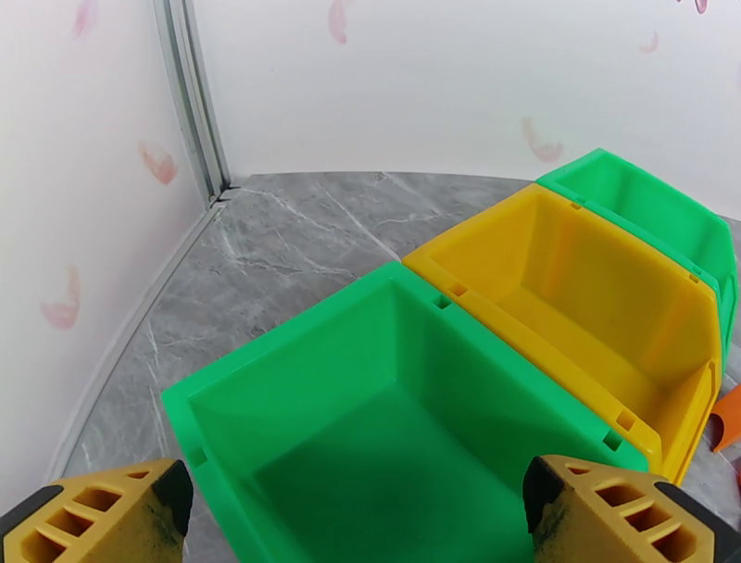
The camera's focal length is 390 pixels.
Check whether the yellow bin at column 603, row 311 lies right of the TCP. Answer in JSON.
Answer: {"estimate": true}
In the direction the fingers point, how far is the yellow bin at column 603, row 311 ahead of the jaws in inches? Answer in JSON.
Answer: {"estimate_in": 4.8}
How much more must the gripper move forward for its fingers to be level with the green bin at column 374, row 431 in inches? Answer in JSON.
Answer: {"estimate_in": 3.3}
